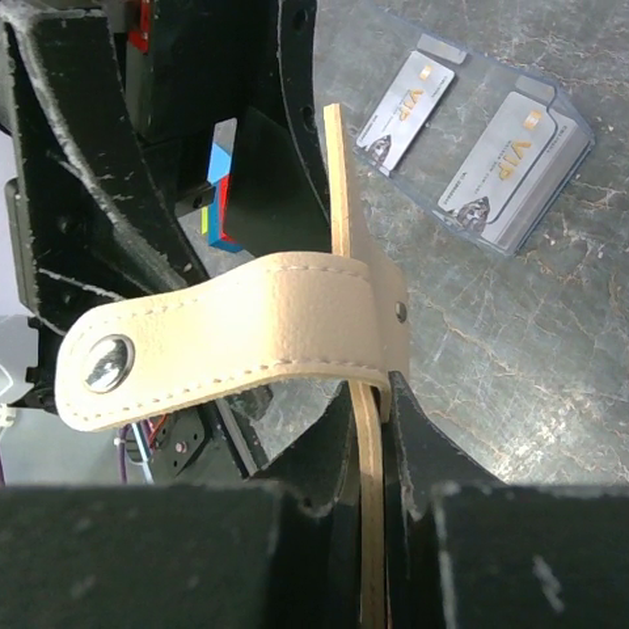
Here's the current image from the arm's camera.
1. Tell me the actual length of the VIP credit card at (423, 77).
Roughly 8.8 cm.
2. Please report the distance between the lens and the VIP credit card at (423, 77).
Roughly 43.7 cm.
